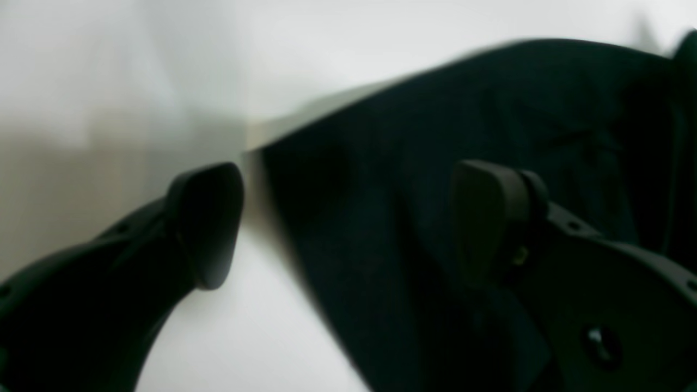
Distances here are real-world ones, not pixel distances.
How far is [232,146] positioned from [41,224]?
0.232 ft

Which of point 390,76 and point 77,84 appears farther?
point 390,76

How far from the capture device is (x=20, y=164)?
102 millimetres

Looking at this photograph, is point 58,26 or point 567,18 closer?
point 58,26

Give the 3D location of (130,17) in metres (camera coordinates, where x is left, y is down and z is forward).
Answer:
(0.090, -0.073, 0.117)

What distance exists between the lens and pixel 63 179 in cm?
10.6

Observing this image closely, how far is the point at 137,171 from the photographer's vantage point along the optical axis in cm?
11.4

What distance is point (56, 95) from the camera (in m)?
0.107

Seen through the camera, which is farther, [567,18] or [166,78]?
[567,18]

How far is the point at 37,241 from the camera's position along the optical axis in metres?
0.102

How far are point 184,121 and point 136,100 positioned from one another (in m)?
0.018

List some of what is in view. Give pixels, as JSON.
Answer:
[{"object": "cloth", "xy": [435, 124]}]

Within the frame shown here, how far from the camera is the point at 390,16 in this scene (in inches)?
6.20

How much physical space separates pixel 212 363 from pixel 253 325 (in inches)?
0.79

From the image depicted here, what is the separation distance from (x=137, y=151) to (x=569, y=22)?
10.73 inches

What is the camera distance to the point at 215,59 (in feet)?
0.416

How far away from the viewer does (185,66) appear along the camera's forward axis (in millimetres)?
123

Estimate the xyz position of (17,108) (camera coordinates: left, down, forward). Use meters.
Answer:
(0.120, -0.032, 0.103)
